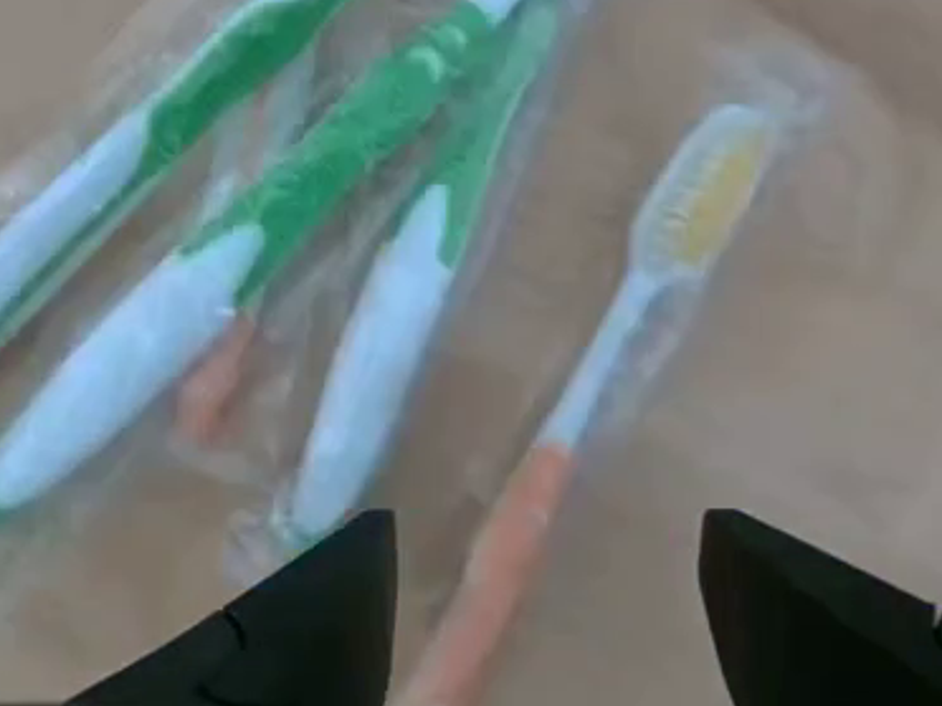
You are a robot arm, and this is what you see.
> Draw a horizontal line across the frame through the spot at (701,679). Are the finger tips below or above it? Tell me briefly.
In the frame, the finger tips are above the spot at (701,679).
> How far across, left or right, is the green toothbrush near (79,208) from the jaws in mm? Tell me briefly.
77 mm left, more or less.
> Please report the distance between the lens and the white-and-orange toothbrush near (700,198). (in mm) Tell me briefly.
Close to 147 mm.
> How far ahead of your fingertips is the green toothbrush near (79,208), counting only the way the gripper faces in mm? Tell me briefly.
Around 45 mm forward.
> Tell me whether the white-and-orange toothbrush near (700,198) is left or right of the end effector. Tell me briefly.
My answer: right.
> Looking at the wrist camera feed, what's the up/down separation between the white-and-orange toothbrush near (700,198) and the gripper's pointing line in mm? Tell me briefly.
Roughly 38 mm up.
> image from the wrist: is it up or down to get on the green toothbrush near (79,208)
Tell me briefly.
The gripper should go up.
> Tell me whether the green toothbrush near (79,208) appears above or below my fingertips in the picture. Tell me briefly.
The green toothbrush near (79,208) appears above the fingertips in the picture.
